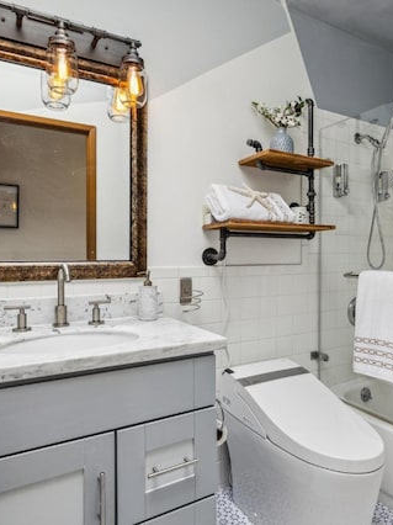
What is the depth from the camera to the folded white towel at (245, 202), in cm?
167.7
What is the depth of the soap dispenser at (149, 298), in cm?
148.9
